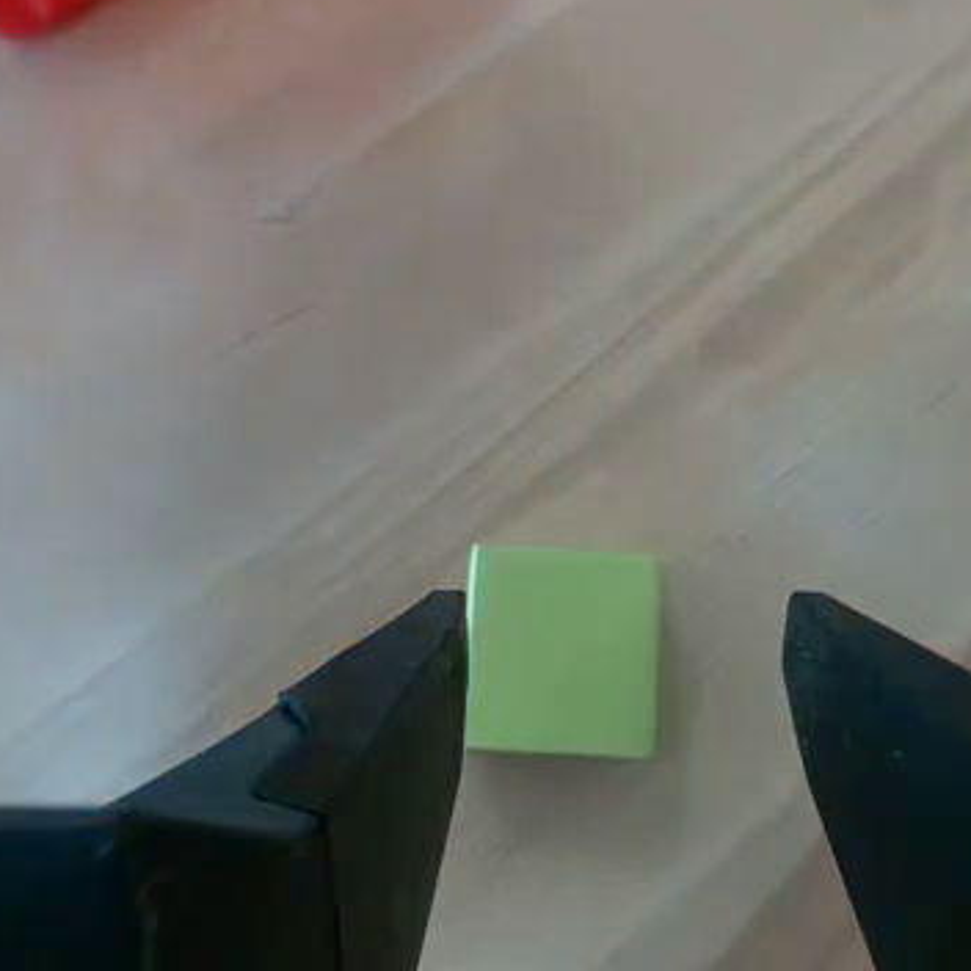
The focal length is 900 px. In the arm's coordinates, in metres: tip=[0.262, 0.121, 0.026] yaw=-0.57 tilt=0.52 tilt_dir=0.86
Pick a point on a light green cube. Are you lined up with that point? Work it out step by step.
Light green cube: pixel (561, 649)
Where the gripper would land: (605, 636)
Gap right in the picture ≈ -0.007 m
Gap up in the picture ≈ -0.002 m
Picture right, in the arm's axes = (cos(yaw), sin(yaw)) = (cos(-0.57), sin(-0.57)) = (0.842, -0.540)
Picture up, in the arm's axes = (-sin(yaw), cos(yaw)) = (0.540, 0.842)
Move = gap right × picture right + gap up × picture up = -0.007 × (0.842, -0.540) + (-0.002) × (0.540, 0.842) = (-0.007, 0.002) m
Goal = tip + move = (0.262, 0.121) + (-0.007, 0.002) = (0.255, 0.123) m
Distance to move = √((-0.007)² + 0.002²) = 0.007 m
Lined up (within 0.02 m)? 0.007 < 0.02, so yes
